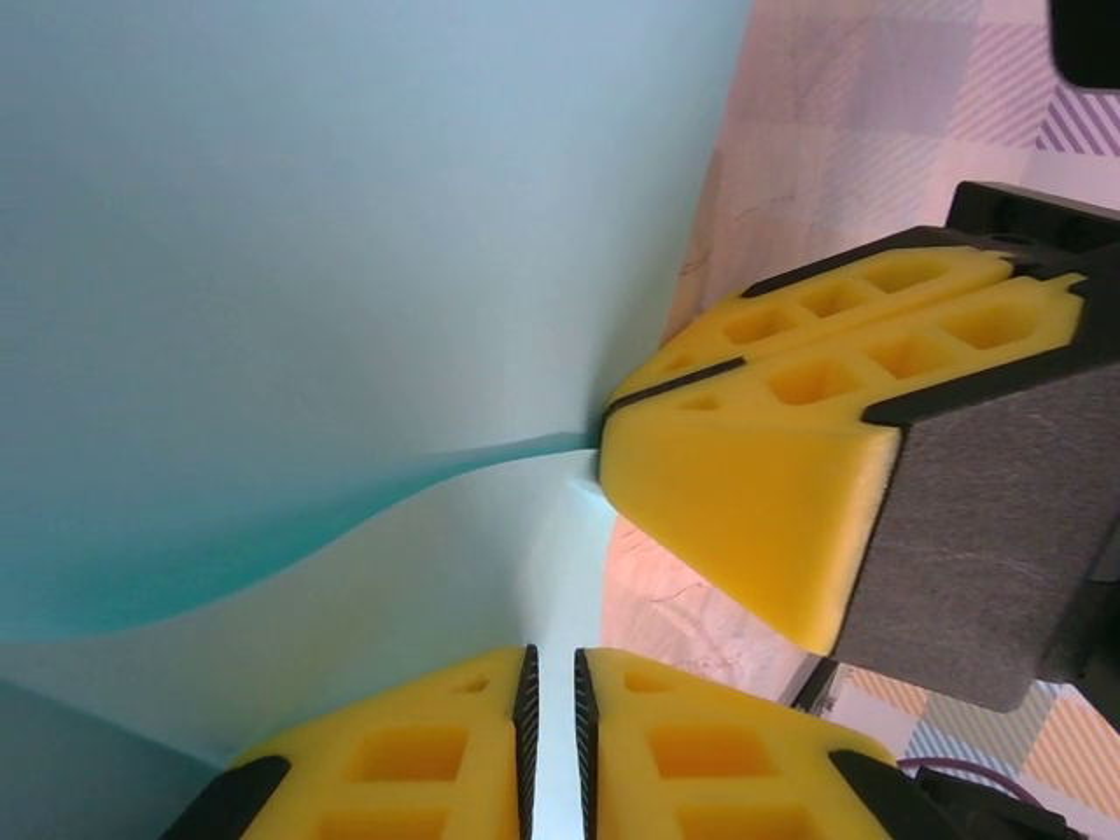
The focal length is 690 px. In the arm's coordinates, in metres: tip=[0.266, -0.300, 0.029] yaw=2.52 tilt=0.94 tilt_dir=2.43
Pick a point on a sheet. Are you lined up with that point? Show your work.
Sheet: pixel (350, 245)
Going straight down, the gripper lands at: (490, 643)
Offset right in the picture ≈ -0.014 m
Offset up in the picture ≈ 0.061 m
Picture right, in the arm's axes = (cos(yaw), sin(yaw)) = (cos(2.52), sin(2.52)) = (-0.813, 0.582)
Picture up, in the arm's axes = (-sin(yaw), cos(yaw)) = (-0.582, -0.813)
Move = offset right · picture right + offset up · picture up = -0.014 · (-0.813, 0.582) + 0.061 · (-0.582, -0.813) = (-0.024, -0.058) m
New position = tip + move = (0.266, -0.300) + (-0.024, -0.058) = (0.242, -0.358) m
Length of the move = √((-0.024)² + (-0.058)²) = 0.063 m
Lined up (within 0.02 m)? 0.063 ≥ 0.02, so no
